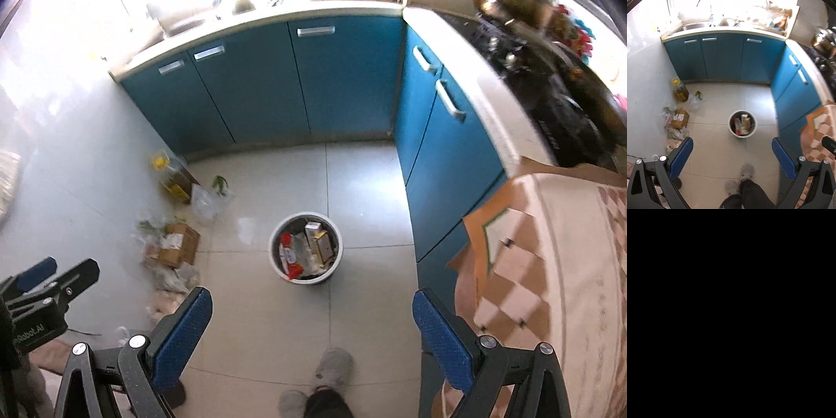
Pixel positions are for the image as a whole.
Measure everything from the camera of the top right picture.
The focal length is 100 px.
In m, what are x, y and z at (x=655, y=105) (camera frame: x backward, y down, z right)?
(-0.714, 0.005, -0.717)

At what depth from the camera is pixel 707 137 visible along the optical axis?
0.981 m

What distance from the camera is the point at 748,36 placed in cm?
70.6

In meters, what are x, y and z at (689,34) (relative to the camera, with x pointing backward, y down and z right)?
(-0.665, -0.641, -0.376)

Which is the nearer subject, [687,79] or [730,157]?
[730,157]

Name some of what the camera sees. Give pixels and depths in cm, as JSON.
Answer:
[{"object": "kitchen floor", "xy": [715, 99], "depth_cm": 121.4}, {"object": "green scrap", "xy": [699, 95], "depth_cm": 123.7}, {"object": "oil bottle", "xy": [680, 90], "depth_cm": 102.4}]

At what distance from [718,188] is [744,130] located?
0.669 m

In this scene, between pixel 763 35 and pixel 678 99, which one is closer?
pixel 763 35

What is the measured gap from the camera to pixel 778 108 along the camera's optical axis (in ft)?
3.198

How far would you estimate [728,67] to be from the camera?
3.457ft

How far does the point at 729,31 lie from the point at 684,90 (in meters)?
0.812

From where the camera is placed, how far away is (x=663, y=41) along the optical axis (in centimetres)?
65.3

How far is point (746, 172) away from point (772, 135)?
491 millimetres

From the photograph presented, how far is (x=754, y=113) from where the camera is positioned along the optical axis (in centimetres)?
112.9

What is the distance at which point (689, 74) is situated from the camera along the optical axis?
1.139 metres

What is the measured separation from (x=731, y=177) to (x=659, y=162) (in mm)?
986

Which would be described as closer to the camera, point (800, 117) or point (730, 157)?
point (800, 117)

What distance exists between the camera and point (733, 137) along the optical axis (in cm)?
98.9
